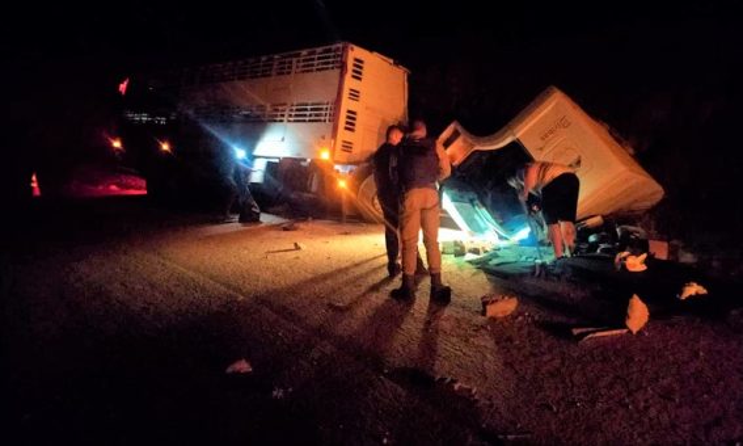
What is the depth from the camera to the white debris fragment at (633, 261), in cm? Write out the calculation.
Edges: (614, 260), (646, 263)
Physical size parallel to the image plane ~ 37.5 cm
Apparent size = sqrt((646 - 614)**2 + (263 - 260)**2) = 32 px
Focal length ~ 400 px
Depth = focal length * physical size / apparent size = 400 * 37.5 / 32 = 468.8 cm
